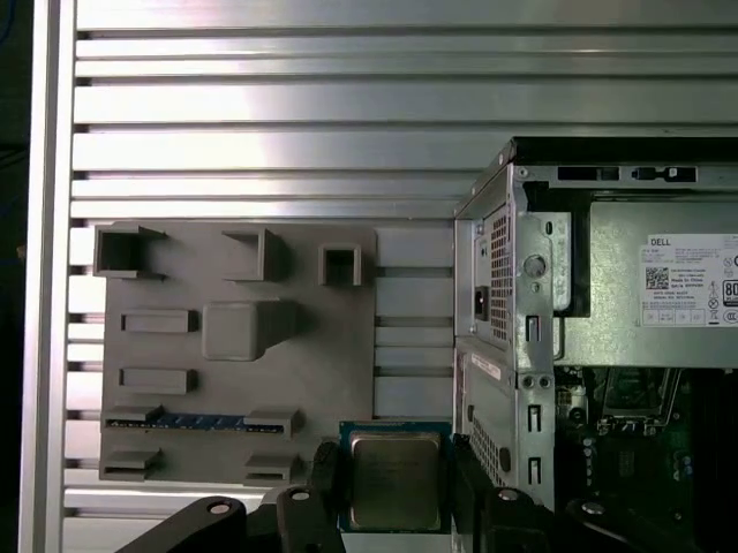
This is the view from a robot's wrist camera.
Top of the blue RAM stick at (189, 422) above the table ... 2.6 cm
